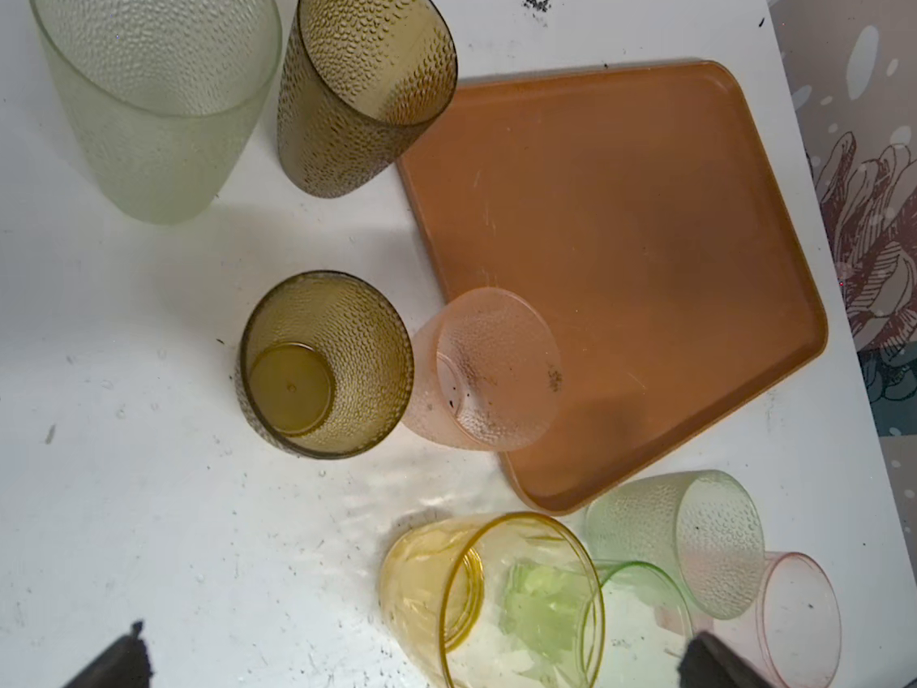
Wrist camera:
What sign is the frosted tumbler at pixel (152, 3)'s horizontal offset from centre if leftward counts as positive, positive or negative?
positive
If you stood in front of the camera looking at it, would the frosted tumbler be on your left?
no
